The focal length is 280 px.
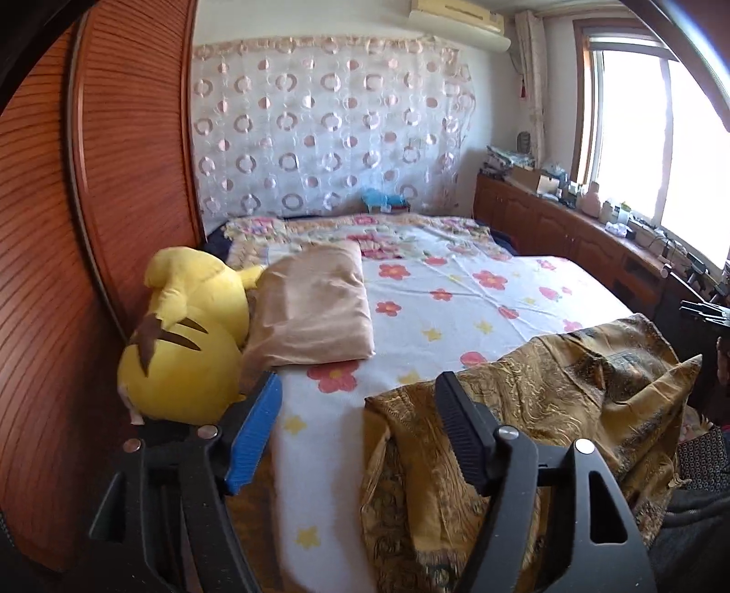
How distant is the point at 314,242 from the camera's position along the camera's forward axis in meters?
1.165

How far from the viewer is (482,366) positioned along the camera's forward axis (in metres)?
0.238

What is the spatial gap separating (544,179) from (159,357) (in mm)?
2073

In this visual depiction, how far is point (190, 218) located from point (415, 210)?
1.655m

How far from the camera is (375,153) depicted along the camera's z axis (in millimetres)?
1838

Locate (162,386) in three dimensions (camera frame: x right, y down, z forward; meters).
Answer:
(-0.291, 0.119, 0.335)

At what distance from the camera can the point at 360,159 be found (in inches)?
72.69

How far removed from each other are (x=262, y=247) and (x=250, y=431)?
1093 millimetres

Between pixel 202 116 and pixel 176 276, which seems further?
pixel 202 116

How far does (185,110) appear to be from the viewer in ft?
2.513

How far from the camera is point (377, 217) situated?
1448 mm

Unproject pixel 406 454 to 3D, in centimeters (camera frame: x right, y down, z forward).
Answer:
(3.7, 11.3, 19.4)

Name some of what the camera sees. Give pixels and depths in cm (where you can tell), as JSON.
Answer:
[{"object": "yellow plush toy", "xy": [182, 338], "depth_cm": 39.6}, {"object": "wooden wardrobe", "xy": [91, 183]}, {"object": "gold-brown patterned garment", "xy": [547, 411], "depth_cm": 20.7}, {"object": "beige pillow", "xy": [315, 306], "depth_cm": 33.4}]

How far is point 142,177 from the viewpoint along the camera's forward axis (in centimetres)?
59.3

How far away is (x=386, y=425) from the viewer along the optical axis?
0.710ft

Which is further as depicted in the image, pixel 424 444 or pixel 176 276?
pixel 176 276

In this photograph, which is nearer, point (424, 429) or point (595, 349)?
point (424, 429)

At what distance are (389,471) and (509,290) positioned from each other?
355 mm
